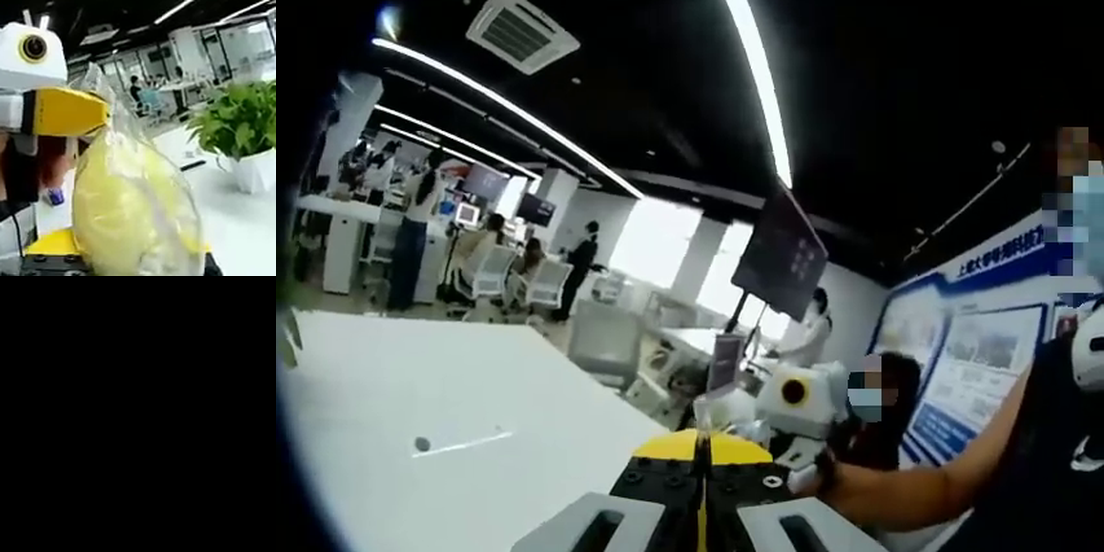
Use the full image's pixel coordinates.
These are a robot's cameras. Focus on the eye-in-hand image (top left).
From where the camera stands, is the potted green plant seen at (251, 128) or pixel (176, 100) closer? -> the potted green plant seen at (251, 128)
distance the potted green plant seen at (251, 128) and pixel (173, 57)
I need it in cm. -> 522.2 centimeters
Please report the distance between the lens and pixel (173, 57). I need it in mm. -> 5667 millimeters
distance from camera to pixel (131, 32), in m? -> 5.531 meters
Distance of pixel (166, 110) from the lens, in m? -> 5.831 meters
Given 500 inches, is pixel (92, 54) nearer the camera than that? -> yes
